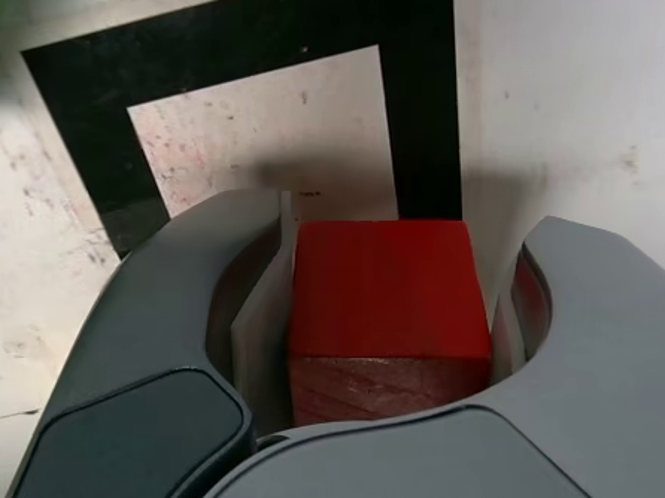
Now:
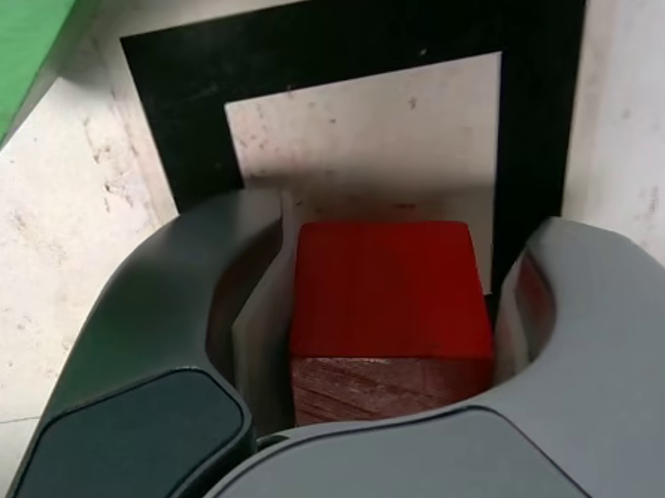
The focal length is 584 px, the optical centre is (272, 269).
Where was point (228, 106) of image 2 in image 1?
[131, 109]
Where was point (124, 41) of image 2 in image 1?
[25, 54]
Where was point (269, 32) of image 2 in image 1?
[159, 38]
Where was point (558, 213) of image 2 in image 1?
[457, 193]
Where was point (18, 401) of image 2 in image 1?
out of view
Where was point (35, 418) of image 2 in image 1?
out of view
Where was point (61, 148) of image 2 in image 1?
out of view
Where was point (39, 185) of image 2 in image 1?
out of view
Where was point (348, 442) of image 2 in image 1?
on the gripper
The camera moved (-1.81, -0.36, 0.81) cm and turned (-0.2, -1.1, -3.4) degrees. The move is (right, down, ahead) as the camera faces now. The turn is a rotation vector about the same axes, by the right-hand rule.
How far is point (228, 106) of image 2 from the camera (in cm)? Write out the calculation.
Match in image 1: (131, 109)
Lens distortion: small
Corrected for the turn = (131, 109) rotated by (0.2, 1.1, 3.4) degrees = (152, 100)
Shift in x = 152 - 228 = -76 px
Pixels from centre = 152 - 272 = -120 px
Depth = (focal length · move right - pixels from centre · move ahead) / shift = (584 · (-1.81) - (-120) · 0.81) / (-76) = (-1057.04 - (-97.2)) / (-76) = -959.84 / (-76) = 12.6 cm
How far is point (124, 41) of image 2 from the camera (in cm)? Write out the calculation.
Match in image 1: (25, 54)
Lens distortion: small
Corrected for the turn = (25, 54) rotated by (0.2, 1.1, 3.4) degrees = (51, 39)
Shift in x = 51 - 124 = -73 px
Pixels from centre = 51 - 272 = -221 px
Depth = (focal length · move right - pixels from centre · move ahead) / shift = (584 · (-1.81) - (-221) · 0.81) / (-73) = (-1057.04 - (-179.01)) / (-73) = -878.03 / (-73) = 12.0 cm
